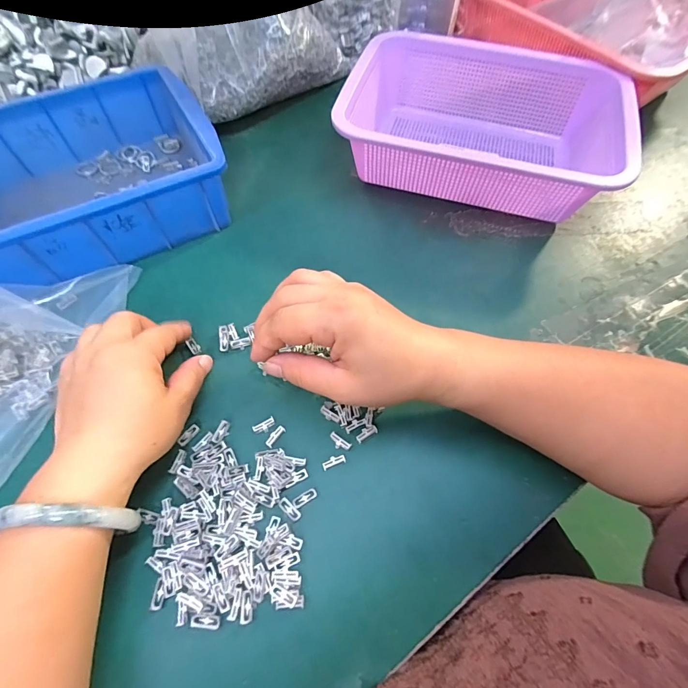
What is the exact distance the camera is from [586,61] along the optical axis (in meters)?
0.382

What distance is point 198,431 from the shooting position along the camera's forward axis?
0.902ft

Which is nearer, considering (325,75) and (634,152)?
(634,152)

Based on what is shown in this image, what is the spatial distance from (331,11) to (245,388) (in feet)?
1.609

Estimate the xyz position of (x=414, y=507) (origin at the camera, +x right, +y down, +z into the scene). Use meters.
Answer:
(0.048, 0.110, 0.256)

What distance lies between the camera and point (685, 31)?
1.253 feet

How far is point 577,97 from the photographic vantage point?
0.400 m

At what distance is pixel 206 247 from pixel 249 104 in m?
0.184

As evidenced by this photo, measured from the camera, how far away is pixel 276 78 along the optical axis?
0.418 meters

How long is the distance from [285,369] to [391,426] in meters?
0.096

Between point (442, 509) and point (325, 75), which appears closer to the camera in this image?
point (442, 509)

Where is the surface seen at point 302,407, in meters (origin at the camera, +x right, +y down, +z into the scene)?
(-0.032, 0.048, 0.288)

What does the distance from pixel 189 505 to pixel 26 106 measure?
38.9cm

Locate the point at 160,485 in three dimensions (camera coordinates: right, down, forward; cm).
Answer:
(-12.4, 9.6, 25.6)

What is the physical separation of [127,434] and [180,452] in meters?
0.053

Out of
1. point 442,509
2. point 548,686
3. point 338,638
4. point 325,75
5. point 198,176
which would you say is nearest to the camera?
point 548,686

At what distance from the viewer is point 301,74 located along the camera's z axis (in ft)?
1.433

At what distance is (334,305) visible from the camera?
0.206 meters

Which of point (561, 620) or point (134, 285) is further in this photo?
point (134, 285)

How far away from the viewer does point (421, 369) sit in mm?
213

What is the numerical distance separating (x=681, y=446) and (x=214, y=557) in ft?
0.917

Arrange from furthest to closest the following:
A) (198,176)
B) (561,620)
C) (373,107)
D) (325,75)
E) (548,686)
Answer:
(325,75) > (373,107) > (198,176) > (561,620) > (548,686)

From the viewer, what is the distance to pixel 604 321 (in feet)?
1.064
